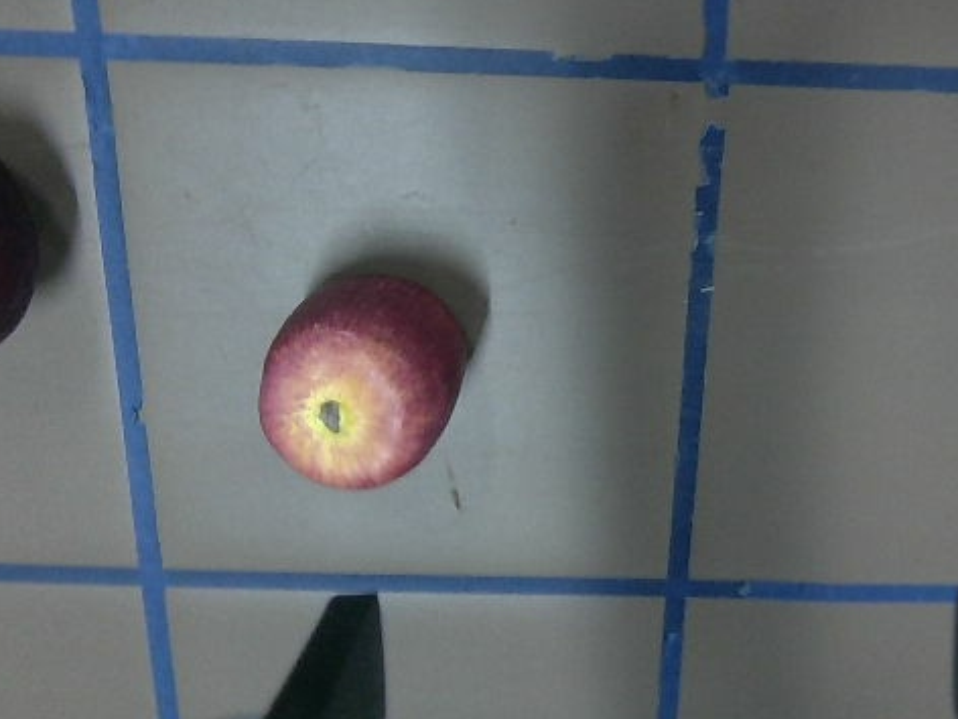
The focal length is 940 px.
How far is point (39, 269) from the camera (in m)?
0.39
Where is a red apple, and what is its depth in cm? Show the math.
Location: (362, 378)
Edge pixels: (312, 477), (410, 281)
Apparent span = sqrt((410 - 312)**2 + (477 - 281)**2) = 219 px
Actual span ~ 8.3 cm
Depth = focal length * actual span / apparent span = 940 * 8.3 / 219 = 35.6 cm
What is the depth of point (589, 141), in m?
0.38
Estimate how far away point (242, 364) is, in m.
0.40
